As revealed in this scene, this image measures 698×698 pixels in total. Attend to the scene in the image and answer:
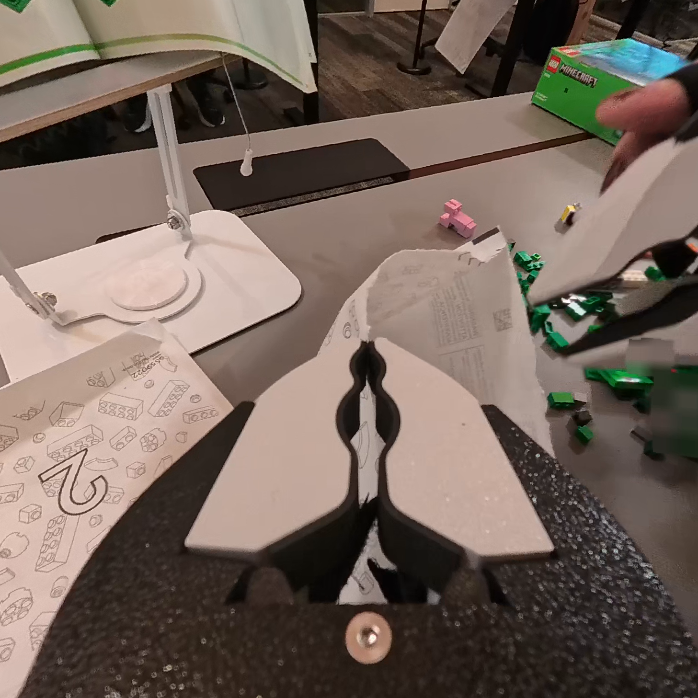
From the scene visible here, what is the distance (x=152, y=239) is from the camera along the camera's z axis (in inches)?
15.28

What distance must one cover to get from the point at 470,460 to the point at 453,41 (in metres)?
3.103

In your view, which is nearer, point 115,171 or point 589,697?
point 589,697

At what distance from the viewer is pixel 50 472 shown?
0.796 ft

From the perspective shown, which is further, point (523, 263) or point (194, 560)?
point (523, 263)

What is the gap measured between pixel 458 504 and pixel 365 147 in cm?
56.4

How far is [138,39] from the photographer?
207mm

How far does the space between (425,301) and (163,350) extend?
0.226 meters

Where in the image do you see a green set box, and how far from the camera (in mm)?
[601,78], 583 mm

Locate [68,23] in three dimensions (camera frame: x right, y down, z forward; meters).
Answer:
(-0.118, -0.137, 0.178)

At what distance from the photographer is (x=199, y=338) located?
0.318 metres

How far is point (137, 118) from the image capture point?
6.487 ft

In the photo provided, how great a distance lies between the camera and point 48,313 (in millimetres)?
305

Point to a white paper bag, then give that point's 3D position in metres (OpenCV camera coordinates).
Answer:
(447, 307), at (0.040, -0.015, 0.152)

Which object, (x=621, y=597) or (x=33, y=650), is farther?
(x=33, y=650)

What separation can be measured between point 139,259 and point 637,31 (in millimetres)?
5554

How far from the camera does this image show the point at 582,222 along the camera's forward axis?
124mm

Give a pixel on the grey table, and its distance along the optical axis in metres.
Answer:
[402, 218], 0.449 metres

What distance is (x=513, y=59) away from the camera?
232.5 centimetres

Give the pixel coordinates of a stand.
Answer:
[143,278]

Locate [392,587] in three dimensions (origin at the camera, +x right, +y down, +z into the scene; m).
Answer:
(0.025, 0.134, 0.207)
